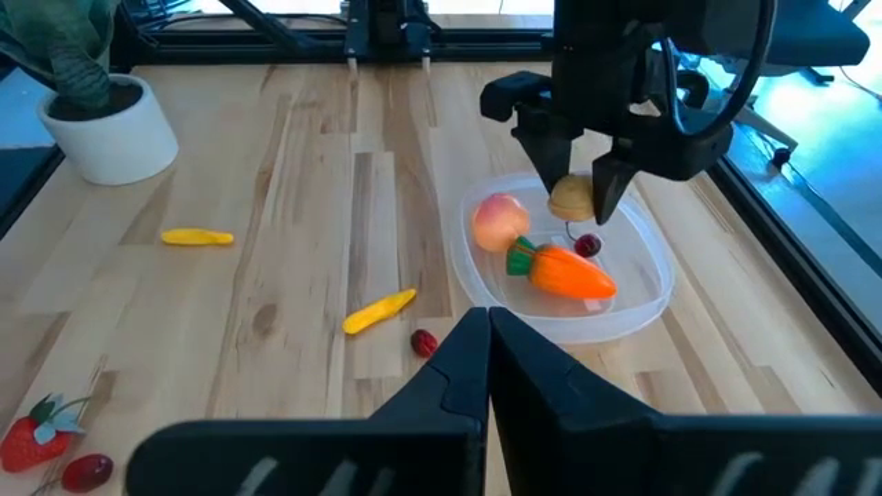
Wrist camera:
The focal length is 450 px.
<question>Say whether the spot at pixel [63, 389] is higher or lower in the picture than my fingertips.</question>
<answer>Lower.</answer>
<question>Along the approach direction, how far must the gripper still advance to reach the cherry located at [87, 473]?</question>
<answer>107 millimetres.</answer>
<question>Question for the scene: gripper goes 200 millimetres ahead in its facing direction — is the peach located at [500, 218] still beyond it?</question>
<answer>Yes.</answer>
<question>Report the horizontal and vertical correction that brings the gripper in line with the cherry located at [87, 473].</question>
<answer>228 millimetres to the left and 163 millimetres down.</answer>
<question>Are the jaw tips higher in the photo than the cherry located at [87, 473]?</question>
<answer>Yes.</answer>
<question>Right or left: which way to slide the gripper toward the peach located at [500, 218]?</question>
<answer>Right.</answer>
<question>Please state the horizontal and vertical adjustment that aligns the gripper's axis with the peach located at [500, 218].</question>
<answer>36 millimetres to the right and 58 millimetres down.</answer>
